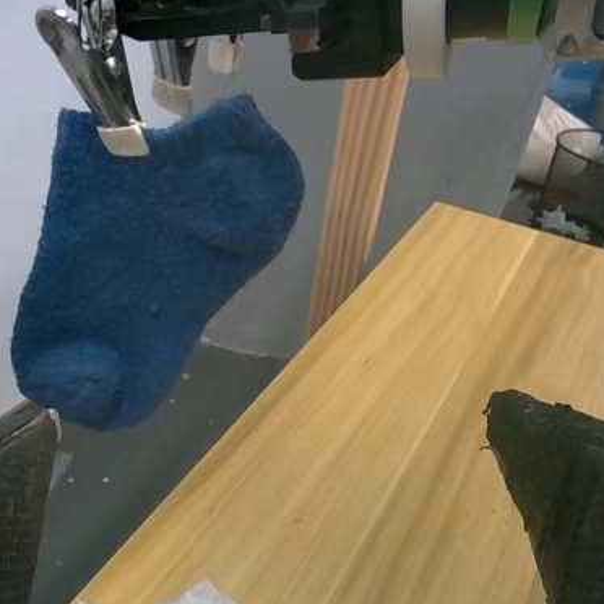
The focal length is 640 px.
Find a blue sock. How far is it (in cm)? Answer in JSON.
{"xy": [158, 236], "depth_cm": 24.6}
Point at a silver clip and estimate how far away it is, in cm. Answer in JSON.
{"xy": [93, 60], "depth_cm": 17.7}
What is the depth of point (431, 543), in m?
0.332
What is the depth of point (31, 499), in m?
0.090
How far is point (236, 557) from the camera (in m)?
0.327
